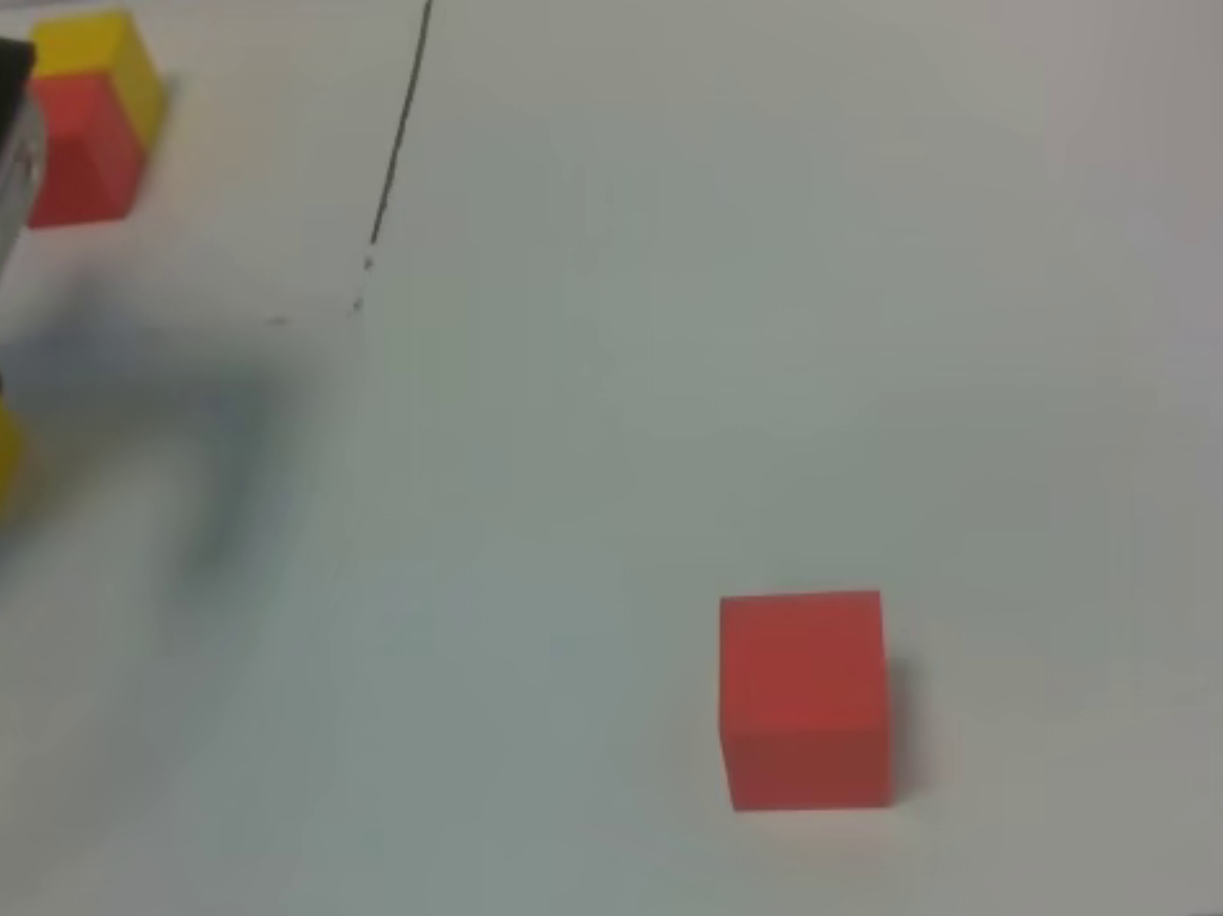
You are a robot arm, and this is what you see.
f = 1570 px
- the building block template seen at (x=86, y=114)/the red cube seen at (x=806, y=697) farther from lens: building block template
